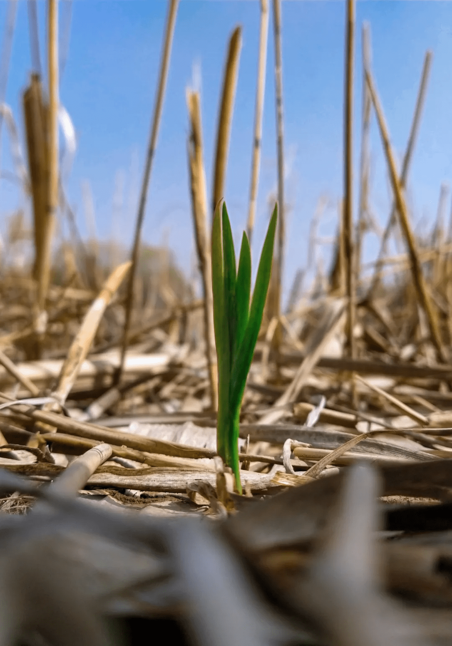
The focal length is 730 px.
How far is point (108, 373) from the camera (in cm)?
56.6
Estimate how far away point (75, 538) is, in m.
0.17
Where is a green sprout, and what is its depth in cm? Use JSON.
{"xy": [235, 325], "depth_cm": 23.4}
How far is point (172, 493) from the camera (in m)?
0.25
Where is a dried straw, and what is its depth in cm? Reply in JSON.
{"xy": [202, 236], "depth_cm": 41.5}
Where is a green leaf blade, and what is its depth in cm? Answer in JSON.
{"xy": [221, 332], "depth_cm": 23.3}
